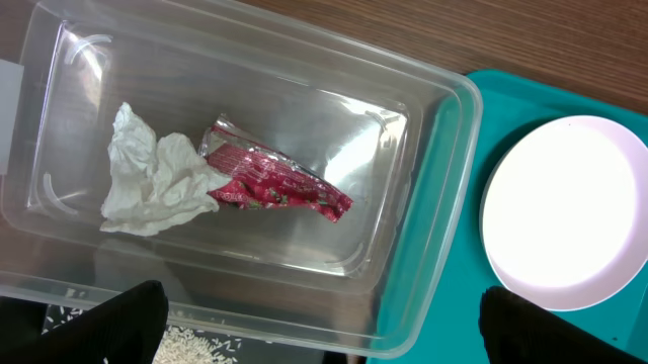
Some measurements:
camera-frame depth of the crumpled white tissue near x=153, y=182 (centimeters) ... 24.5
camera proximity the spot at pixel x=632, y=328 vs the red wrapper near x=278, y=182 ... red wrapper near x=278, y=182
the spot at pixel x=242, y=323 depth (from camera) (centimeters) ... 20.3
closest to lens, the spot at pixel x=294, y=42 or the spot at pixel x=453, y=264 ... spot at pixel x=294, y=42
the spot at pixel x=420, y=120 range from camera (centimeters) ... 29.9
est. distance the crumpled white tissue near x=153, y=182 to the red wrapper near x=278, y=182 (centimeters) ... 9.3
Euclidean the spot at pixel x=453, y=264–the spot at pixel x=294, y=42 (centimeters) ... 24.9
